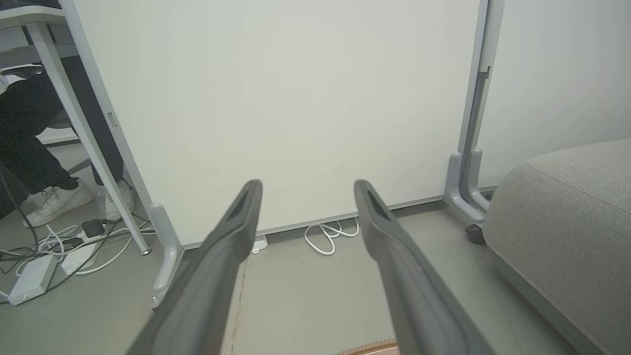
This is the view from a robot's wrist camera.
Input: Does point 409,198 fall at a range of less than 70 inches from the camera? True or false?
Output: true
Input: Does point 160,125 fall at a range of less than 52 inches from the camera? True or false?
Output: true
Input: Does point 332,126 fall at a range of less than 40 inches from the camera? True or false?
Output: true
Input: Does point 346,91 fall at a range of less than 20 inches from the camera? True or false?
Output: false
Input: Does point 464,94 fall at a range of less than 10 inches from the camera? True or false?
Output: false
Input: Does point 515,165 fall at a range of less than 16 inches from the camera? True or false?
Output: false
